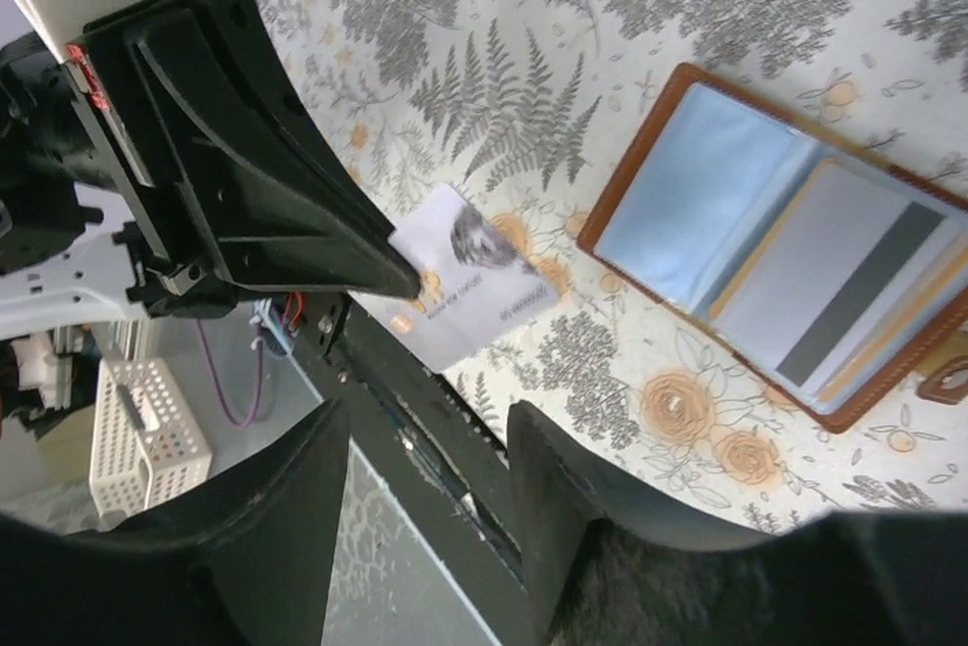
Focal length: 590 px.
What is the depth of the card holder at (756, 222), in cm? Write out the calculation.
True span ≈ 15.5 cm
Opposite edges: (626, 152), (944, 340)
Apparent span = sqrt((944 - 626)^2 + (340 - 152)^2) = 369 px
Distance from the camera = focal length * true span / apparent span = 590 * 15.5 / 369 = 24.8 cm
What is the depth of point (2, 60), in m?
0.223
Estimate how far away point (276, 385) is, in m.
0.626
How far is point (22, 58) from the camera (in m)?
0.237
